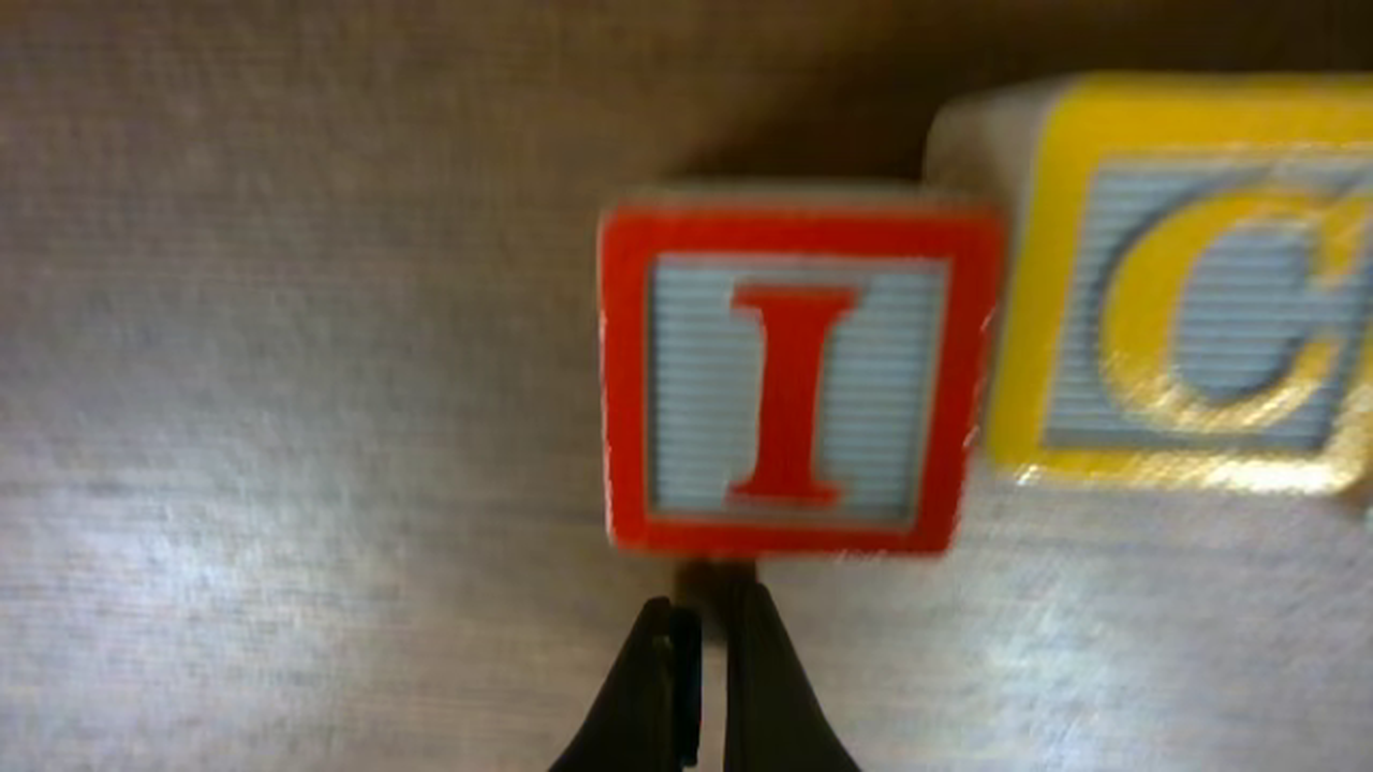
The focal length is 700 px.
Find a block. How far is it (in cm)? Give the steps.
Pixel: (799, 301)
Endpoints: (603, 372), (979, 372)
Size in the image = 979 - 603 = 376 px
Actual size: about 3.1 cm
Depth = focal length * actual size / size in the image = 700 * 3.1 / 376 = 5.8 cm
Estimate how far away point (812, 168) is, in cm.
8.1
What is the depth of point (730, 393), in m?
0.059
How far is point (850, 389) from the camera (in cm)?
5.8
